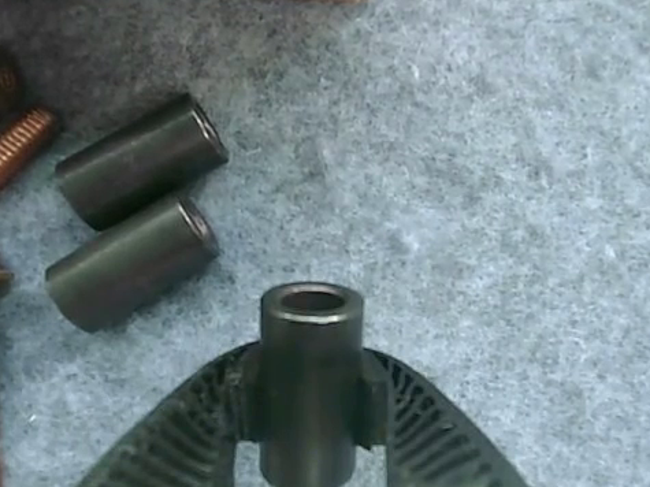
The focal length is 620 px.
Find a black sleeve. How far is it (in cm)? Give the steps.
Location: (307, 361)
Opposite edges: (258, 385), (363, 391)
Span in the image = sqrt((363 - 258)^2 + (391 - 385)^2) = 105 px
Physical span: about 1.9 cm
Distance from the camera = focal length * physical span / span in the image = 620 * 1.9 / 105 = 11.2 cm
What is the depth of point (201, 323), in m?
0.15
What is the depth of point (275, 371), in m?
0.11
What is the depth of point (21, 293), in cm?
14.8
